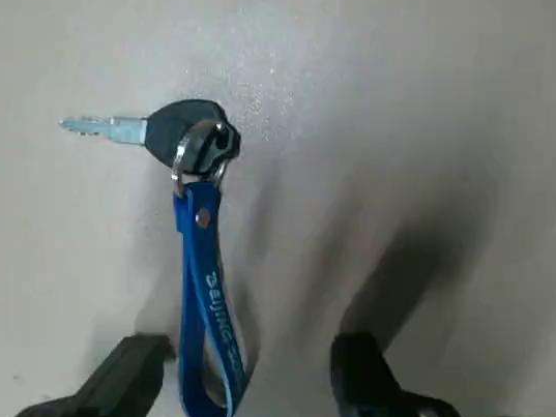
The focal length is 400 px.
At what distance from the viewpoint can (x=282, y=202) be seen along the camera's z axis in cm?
15.4

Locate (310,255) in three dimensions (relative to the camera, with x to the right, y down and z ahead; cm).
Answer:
(1.2, 1.8, 15.6)

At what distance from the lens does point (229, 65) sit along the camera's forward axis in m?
0.15

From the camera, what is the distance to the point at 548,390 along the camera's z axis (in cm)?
16.1

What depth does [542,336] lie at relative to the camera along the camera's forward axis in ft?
0.52

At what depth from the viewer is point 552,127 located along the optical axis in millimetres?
150

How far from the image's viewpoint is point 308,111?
0.15 m

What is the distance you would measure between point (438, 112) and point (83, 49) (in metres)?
0.13

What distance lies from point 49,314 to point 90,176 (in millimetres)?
60

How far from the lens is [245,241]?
0.512ft

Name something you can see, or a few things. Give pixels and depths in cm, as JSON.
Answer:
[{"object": "key", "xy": [172, 132], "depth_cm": 14.4}]

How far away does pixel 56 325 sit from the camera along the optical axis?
6.33 inches

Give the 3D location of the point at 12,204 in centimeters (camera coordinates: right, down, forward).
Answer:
(-10.5, -0.2, 15.6)

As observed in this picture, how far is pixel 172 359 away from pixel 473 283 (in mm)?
124

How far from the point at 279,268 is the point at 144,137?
71 millimetres
